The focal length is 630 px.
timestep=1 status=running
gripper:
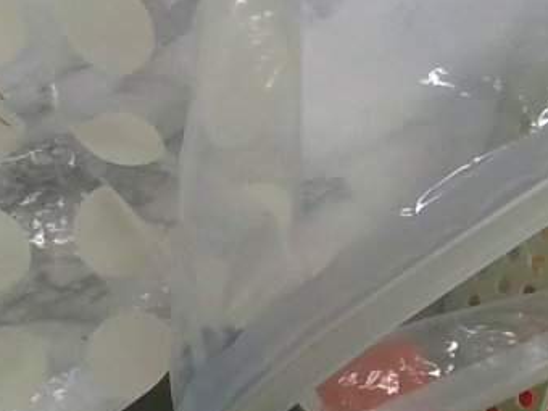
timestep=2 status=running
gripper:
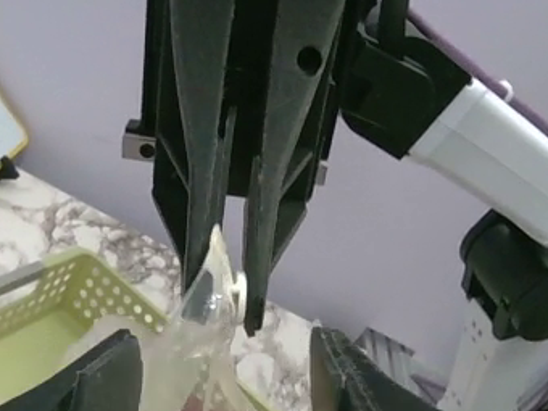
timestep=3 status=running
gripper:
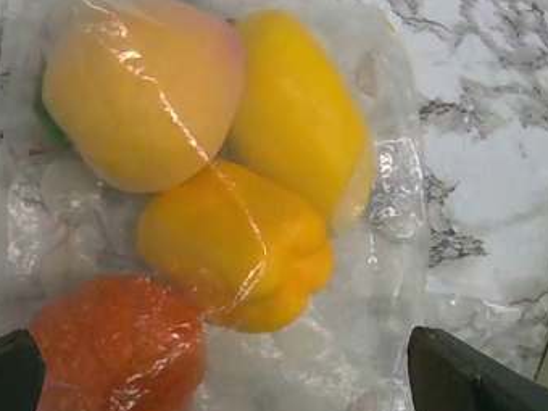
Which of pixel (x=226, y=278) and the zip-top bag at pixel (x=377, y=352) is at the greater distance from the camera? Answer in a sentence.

The zip-top bag at pixel (x=377, y=352) is farther.

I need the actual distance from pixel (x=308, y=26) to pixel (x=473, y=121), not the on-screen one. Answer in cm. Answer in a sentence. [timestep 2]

It comes to 18.8 centimetres.

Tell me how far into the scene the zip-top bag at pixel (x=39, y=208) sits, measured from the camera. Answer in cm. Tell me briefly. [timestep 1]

Roughly 24.0 centimetres.

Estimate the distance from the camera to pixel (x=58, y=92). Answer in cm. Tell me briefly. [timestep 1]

About 23.6 centimetres.

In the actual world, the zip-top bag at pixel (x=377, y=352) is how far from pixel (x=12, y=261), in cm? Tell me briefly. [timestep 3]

Looks like 23.0 centimetres.

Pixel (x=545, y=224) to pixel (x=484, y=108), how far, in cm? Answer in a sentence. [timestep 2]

My estimate is 12.7 centimetres.

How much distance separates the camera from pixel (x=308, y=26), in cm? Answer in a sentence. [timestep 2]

It's roughly 19.6 centimetres from the lens.

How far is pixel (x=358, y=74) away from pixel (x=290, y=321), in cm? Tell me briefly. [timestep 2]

~64.1 centimetres

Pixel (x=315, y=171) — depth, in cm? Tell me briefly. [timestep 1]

Somewhere near 29.1 centimetres.

